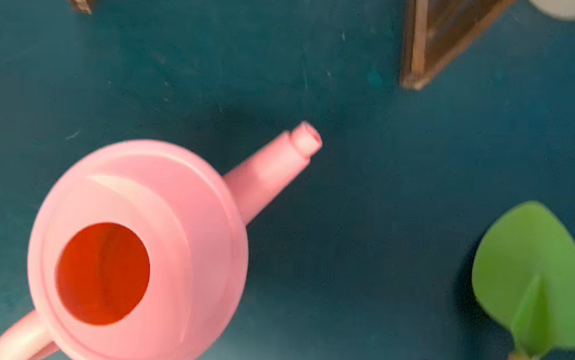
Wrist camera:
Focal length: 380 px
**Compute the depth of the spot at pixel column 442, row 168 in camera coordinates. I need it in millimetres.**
Somewhere near 351 mm.

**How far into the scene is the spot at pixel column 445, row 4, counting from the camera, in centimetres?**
Its depth is about 32.9 cm.

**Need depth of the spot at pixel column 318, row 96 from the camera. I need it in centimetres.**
About 34.3 cm from the camera.

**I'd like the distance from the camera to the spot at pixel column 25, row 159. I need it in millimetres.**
Roughly 268 mm.

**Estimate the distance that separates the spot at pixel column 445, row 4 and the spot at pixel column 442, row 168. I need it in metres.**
0.118 m

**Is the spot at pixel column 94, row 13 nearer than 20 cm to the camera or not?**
No.

